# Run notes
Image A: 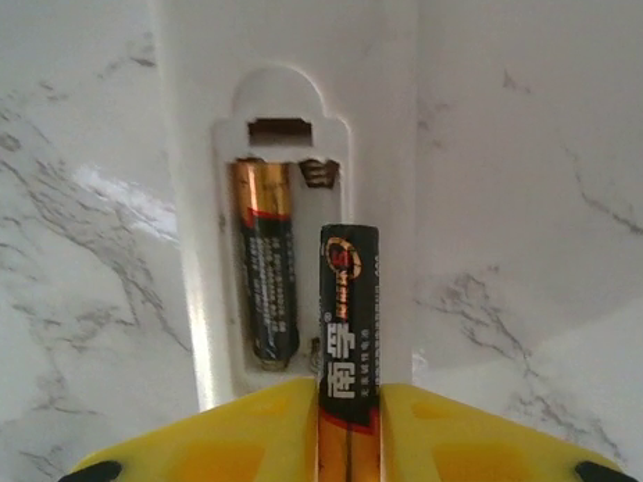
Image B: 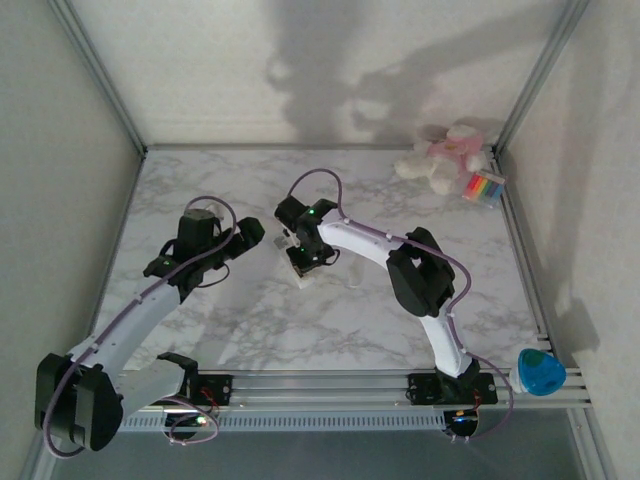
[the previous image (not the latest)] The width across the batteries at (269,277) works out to 1.0 centimetres.
